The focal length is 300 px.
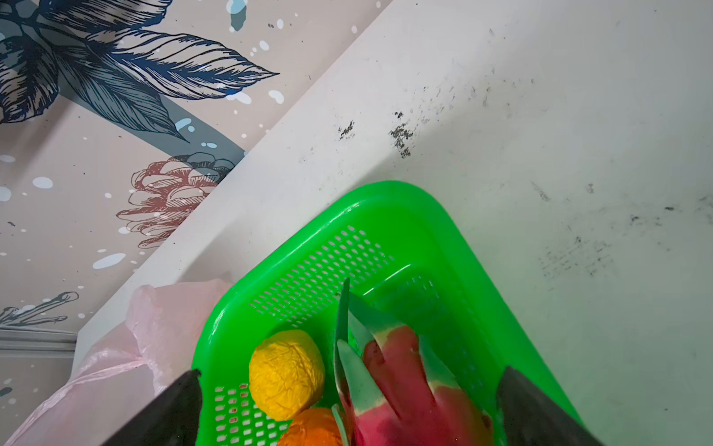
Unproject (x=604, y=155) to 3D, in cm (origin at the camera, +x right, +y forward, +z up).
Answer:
(19.8, 24.2, 5.1)

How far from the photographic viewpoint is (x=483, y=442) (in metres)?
0.178

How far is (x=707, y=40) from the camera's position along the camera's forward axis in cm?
22.9

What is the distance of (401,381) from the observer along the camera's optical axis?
0.644 feet

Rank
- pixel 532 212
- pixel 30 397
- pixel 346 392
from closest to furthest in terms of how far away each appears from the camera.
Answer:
1. pixel 346 392
2. pixel 532 212
3. pixel 30 397

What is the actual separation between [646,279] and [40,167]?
0.741 meters

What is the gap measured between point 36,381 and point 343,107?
2.817 ft

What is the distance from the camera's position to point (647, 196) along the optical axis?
22.0 centimetres

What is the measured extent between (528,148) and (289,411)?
30.6 centimetres

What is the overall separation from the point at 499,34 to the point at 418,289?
278 millimetres

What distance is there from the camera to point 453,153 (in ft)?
1.037

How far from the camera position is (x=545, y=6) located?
1.023ft

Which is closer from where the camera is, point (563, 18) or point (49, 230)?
point (563, 18)

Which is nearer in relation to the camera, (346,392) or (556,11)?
(346,392)

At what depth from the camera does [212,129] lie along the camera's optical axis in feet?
1.685

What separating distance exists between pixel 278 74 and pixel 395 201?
1.240 ft

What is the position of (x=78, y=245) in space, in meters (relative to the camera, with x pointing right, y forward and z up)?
(-0.536, 0.571, -0.040)

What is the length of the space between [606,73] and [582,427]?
0.300m

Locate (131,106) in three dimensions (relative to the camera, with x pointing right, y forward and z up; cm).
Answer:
(-34.3, 44.6, 16.6)

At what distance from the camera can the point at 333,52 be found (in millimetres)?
495

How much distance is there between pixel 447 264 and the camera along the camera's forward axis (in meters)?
0.190

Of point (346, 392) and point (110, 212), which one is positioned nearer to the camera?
point (346, 392)

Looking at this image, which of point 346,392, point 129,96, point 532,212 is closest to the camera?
point 346,392
